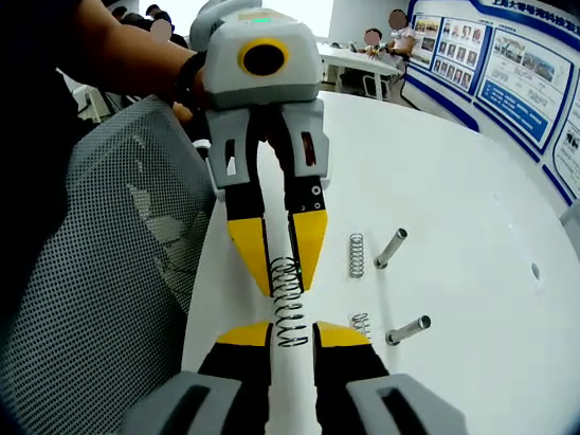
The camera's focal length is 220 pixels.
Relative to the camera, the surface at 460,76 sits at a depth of 1.816m.
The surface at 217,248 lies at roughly 0.240m from the camera.
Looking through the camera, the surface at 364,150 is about 0.405m away.
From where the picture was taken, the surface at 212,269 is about 0.222m away.
